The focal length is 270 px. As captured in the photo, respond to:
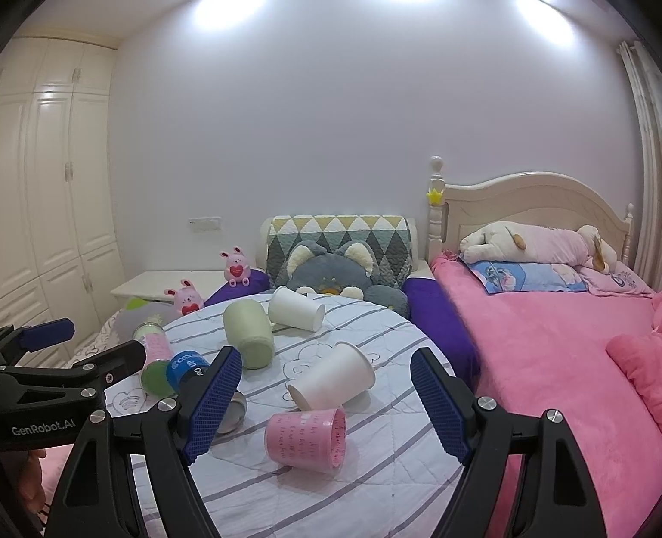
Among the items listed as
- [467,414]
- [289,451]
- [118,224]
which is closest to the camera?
[467,414]

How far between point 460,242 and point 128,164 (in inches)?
85.79

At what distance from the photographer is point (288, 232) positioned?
121.8 cm

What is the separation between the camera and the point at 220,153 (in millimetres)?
1288

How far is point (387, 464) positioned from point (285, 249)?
1057mm

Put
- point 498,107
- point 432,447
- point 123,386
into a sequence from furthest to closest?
point 498,107, point 123,386, point 432,447

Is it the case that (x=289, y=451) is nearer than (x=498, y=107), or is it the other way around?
(x=289, y=451)

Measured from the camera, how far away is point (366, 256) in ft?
3.526

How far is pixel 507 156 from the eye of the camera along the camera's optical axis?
3.504 feet

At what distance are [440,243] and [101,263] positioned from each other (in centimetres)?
226.1

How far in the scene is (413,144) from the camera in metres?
1.141

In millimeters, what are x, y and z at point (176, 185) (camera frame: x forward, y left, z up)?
(1383, 943, 524)

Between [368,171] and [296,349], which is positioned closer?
[296,349]

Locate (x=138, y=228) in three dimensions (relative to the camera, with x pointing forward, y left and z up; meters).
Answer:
(1.526, 1.374, 0.312)

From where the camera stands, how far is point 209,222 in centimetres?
143.1

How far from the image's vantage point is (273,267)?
3.922ft

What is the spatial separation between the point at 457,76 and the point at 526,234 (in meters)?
0.858

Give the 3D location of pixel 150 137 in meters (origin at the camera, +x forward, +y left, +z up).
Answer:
(1.293, 1.170, 0.884)

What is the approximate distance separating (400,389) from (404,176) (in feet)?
3.625

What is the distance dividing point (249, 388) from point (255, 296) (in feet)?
1.003

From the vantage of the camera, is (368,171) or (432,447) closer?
(432,447)

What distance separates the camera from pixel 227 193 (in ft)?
4.457

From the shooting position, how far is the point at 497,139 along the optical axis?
1.049m
